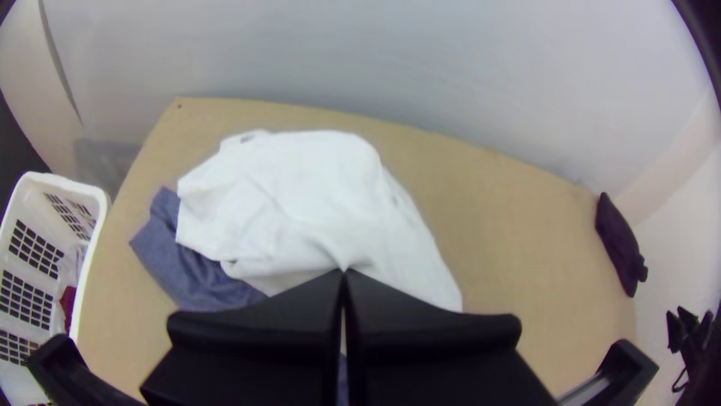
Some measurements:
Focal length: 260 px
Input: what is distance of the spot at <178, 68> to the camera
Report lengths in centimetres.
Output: Estimated at 33.5 centimetres.
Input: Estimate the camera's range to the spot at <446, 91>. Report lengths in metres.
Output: The depth is 0.385 metres.
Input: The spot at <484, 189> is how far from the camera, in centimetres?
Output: That's 37.9 centimetres.
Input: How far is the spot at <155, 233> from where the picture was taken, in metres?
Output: Approximately 0.234 metres.
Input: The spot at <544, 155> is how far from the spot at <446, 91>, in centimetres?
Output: It's about 34.2 centimetres.
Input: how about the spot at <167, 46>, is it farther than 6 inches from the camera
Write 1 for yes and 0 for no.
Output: 1
